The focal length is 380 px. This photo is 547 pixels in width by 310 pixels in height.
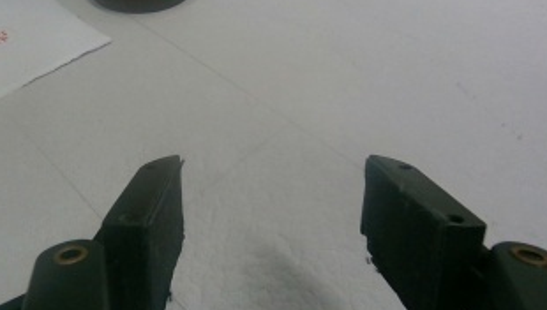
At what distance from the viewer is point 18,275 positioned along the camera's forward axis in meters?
0.121

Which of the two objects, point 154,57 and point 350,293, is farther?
point 154,57

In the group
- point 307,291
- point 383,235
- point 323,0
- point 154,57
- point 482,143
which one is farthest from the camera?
point 323,0

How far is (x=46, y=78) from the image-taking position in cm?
18.5

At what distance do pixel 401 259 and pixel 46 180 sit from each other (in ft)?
0.441

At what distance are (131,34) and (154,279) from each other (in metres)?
0.182

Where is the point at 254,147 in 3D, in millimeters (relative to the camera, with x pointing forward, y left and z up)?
(168, 8, 3)

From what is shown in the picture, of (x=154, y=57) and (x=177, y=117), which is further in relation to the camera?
(x=154, y=57)

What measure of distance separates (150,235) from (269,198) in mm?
86

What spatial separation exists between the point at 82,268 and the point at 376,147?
141 mm

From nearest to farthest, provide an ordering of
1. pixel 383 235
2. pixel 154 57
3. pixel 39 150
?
pixel 383 235 < pixel 39 150 < pixel 154 57

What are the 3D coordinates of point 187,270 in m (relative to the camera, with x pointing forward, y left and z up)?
(0.129, 0.030, -0.040)

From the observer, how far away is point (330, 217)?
149 mm

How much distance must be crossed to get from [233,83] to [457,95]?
4.50 inches

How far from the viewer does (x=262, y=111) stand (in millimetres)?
184

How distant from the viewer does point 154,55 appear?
20.4 centimetres

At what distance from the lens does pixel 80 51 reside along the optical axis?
201 millimetres

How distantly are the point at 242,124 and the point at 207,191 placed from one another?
0.040 meters

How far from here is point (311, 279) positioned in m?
0.132

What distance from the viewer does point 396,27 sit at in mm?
243

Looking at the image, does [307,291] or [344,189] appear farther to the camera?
[344,189]

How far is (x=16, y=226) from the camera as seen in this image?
0.432 feet

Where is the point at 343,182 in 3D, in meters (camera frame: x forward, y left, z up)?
(0.161, -0.028, -0.011)
